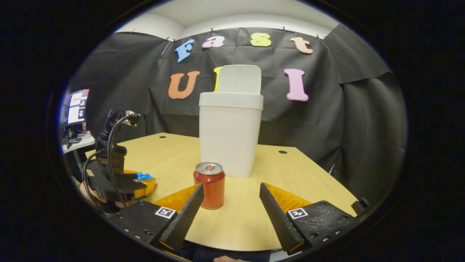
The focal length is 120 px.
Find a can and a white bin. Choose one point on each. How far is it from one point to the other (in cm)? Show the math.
Can: at (209, 173), depth ≈ 20.3 cm
White bin: at (230, 116), depth ≈ 32.5 cm
Difference in the image plane ≈ 14.3 cm
Depth difference = 32.5 - 20.3 = 12.2 cm
Straight-line distance = √(difference in the image plane² + depth difference²) = √(14.3² + 12.2²) = 18.8 cm
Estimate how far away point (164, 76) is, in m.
0.869
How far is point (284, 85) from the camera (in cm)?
71.0
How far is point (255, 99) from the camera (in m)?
0.308
